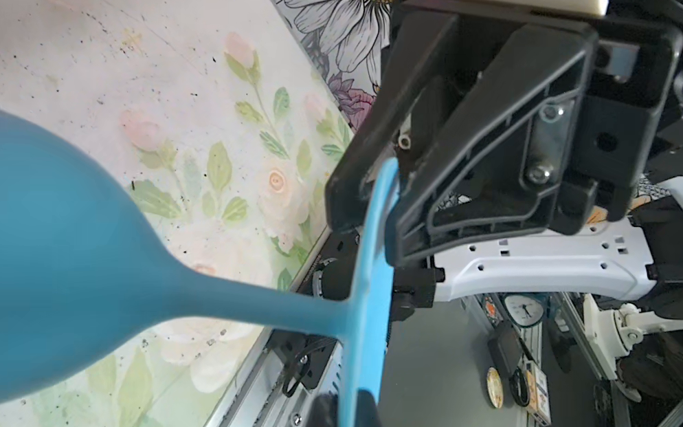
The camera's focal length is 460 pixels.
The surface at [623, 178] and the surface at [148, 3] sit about 47.1 centimetres from each other.
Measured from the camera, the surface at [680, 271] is 40.1 centimetres away.
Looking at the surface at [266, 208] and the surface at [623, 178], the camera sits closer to the surface at [623, 178].
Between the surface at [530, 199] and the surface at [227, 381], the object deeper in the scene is the surface at [227, 381].
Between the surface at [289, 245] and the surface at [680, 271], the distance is 37.1 centimetres.
